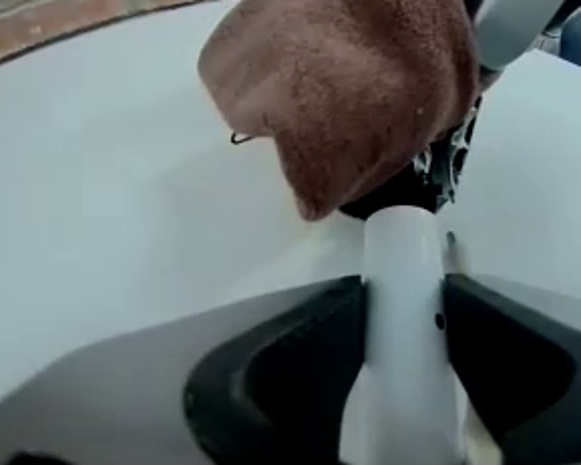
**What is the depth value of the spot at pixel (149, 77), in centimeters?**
Roughly 27.4 cm.

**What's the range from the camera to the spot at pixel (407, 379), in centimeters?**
Roughly 10.6 cm.

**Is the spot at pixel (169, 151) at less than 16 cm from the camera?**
No.

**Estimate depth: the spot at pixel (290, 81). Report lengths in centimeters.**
Roughly 7.3 cm.

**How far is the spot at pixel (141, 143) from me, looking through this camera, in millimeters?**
Roughly 216 mm.

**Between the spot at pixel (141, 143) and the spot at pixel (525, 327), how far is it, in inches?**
Roughly 9.3 in.

